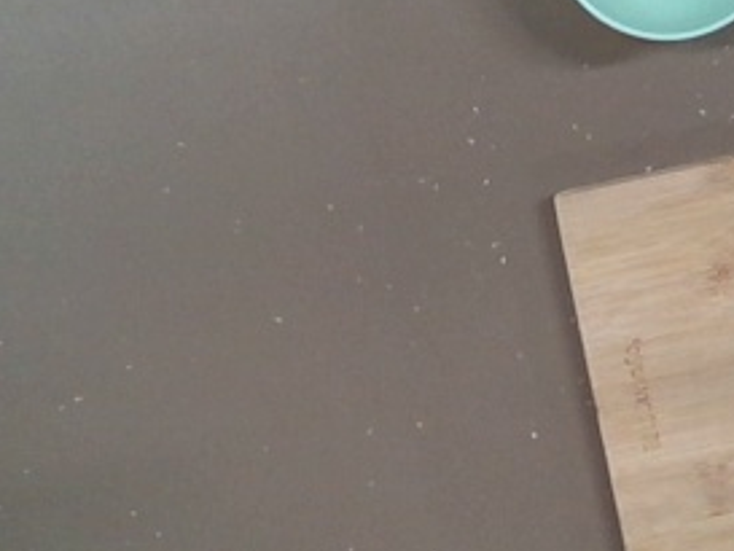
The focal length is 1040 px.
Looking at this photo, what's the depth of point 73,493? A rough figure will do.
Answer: 64 centimeters
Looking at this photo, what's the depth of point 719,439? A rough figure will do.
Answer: 57 centimeters
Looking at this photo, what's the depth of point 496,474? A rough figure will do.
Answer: 61 centimeters
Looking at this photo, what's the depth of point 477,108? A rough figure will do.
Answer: 56 centimeters
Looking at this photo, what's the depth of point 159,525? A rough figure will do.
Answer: 64 centimeters
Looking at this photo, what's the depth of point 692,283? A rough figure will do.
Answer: 55 centimeters
